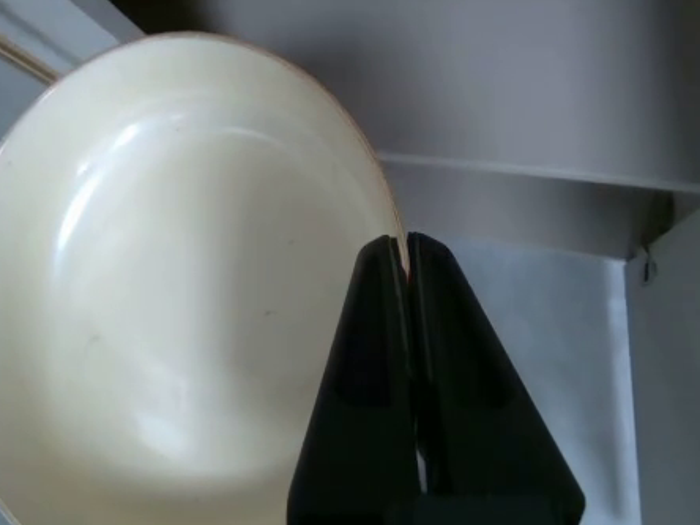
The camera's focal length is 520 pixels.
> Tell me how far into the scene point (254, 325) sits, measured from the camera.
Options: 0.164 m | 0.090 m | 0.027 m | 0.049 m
0.164 m
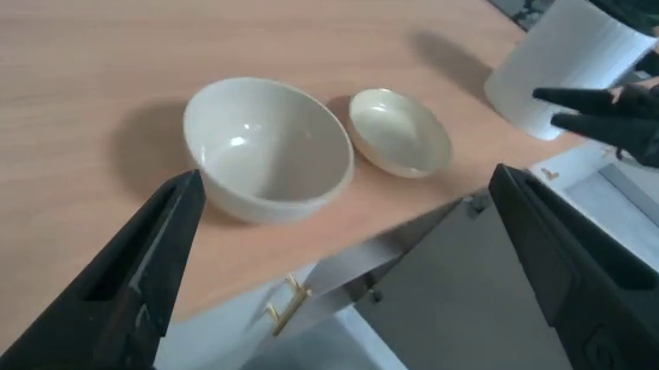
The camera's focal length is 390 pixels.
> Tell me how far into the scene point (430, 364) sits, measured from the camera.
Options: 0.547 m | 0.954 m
0.954 m
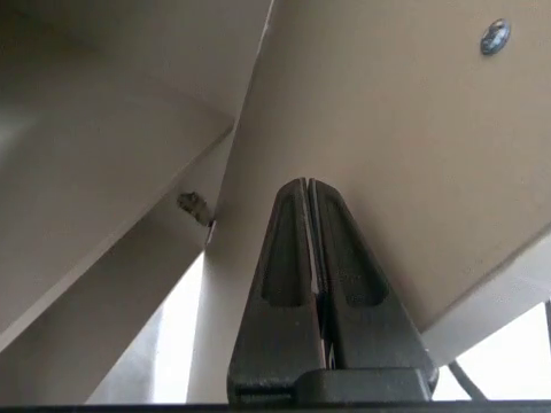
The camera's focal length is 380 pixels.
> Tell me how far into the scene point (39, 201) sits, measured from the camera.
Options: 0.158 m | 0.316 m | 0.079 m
0.316 m
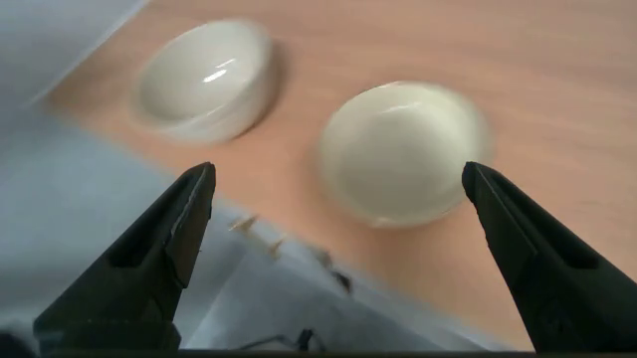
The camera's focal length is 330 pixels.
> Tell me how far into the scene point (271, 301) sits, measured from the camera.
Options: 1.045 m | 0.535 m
1.045 m
